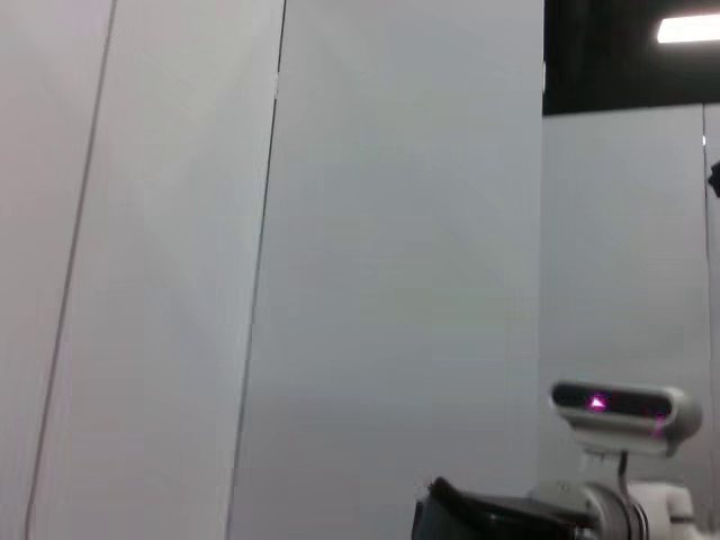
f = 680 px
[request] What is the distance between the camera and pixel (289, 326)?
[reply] 877 mm.
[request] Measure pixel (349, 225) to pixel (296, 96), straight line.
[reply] 197 mm.
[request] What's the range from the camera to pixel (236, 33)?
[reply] 834 mm.
